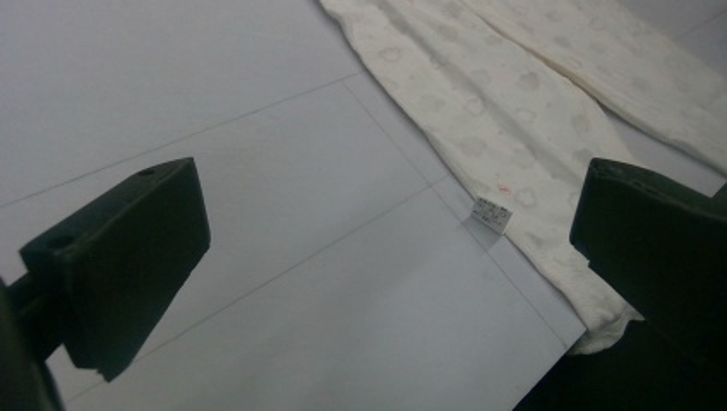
<question>distance the point at (518, 232) and the leg at pixel (515, 110)
Measure in millimetres.</question>
<answer>95</answer>
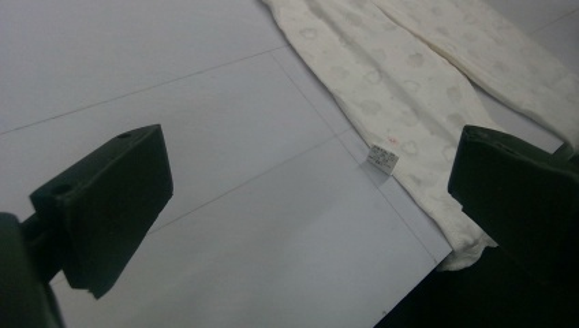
<question>distance the small white label at pixel (381, 159) and the point at (288, 223)
Measure in millimetres.</question>
<answer>78</answer>
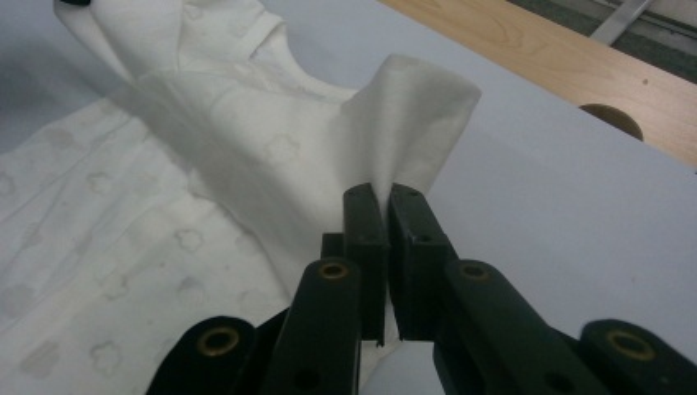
<question>distance the point at (398, 254) and the point at (92, 56)
Measure in millimetres.</question>
<answer>324</answer>
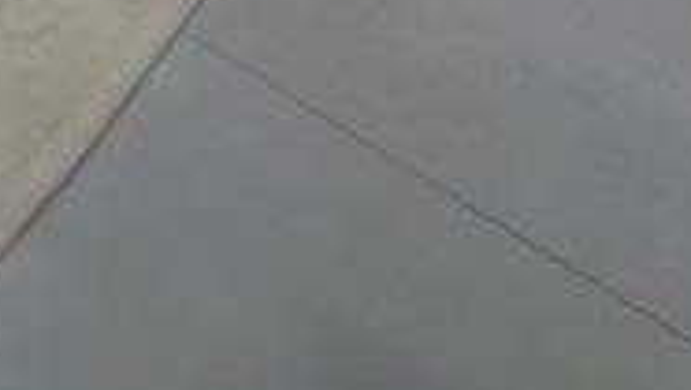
<question>distance the leg hem at pixel (109, 53) and the point at (380, 243)
Measure in millimetres.</question>
<answer>72</answer>
